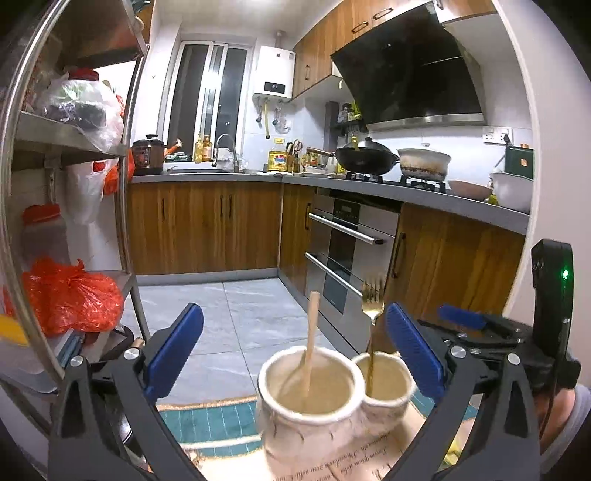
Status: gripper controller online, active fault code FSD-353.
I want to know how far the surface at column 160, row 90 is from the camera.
1.33 meters
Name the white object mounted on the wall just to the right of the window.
A wall-mounted water heater
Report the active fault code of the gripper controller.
The active fault code is FSD-353.
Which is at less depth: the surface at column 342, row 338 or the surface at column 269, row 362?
the surface at column 269, row 362
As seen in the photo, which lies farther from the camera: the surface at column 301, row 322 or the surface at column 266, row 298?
the surface at column 266, row 298
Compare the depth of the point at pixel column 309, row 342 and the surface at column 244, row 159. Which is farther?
the surface at column 244, row 159
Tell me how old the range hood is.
I can't tell the range hood's age from this photo.
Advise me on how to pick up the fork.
Grip the fork by the narrow part below its tines and lift it straight up so the cup holding it doesn't tip.
